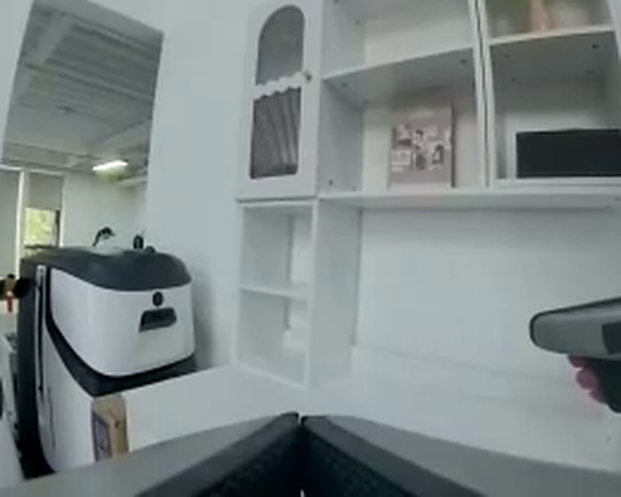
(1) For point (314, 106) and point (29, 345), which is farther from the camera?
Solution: Point (29, 345).
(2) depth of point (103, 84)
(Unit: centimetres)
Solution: 277.9 cm.
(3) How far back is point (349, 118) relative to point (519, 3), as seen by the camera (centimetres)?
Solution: 32.9 cm.
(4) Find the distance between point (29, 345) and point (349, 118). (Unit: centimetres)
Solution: 136.4 cm.
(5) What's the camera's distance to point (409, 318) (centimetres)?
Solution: 99.2 cm.
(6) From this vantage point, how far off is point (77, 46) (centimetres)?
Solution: 210.4 cm.
